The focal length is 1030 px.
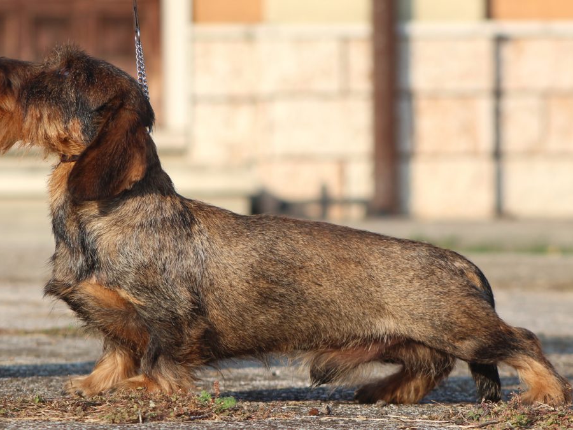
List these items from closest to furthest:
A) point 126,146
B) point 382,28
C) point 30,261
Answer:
point 126,146 → point 30,261 → point 382,28

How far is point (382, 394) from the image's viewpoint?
428 centimetres

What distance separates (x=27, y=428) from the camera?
3440 millimetres

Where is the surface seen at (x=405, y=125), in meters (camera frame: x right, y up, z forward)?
(1.20, 0.90, 10.40)

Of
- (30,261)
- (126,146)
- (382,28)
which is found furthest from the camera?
(382,28)

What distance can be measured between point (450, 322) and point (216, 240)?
0.98 m

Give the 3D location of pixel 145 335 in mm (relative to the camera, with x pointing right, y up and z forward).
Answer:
(-542, -462, 3939)

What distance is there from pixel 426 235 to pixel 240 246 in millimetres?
4901

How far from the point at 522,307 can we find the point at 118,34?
5.84 meters

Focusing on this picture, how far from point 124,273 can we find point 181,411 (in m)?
0.58

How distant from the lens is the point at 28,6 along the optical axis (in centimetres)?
1107

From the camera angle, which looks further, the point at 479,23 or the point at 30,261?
the point at 479,23

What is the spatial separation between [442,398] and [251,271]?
3.54ft

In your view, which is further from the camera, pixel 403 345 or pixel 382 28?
pixel 382 28

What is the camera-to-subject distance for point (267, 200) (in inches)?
399

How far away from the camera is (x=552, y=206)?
10.6 metres

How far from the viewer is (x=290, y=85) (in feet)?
33.9

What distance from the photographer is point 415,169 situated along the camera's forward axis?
411 inches

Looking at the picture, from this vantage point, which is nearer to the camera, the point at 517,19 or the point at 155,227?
the point at 155,227

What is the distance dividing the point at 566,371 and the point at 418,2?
6111 mm

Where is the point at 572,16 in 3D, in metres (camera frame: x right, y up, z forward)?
(2.93, 2.04, 10.60)

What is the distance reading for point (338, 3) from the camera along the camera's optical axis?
33.9ft

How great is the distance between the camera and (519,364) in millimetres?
4086
